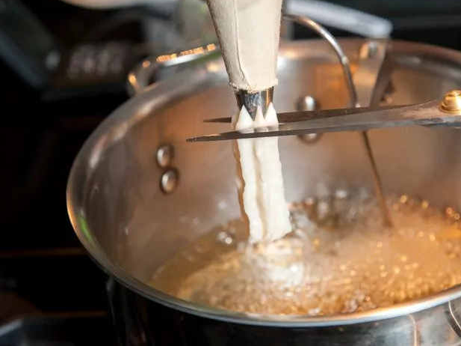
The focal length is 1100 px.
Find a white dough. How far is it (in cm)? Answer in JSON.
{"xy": [261, 179], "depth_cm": 50.7}
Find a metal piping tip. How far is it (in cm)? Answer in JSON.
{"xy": [254, 99], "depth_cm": 47.9}
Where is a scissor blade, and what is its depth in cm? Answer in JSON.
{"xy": [337, 123], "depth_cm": 47.4}
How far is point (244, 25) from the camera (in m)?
0.449
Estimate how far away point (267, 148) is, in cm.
49.9
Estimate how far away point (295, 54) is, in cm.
58.9
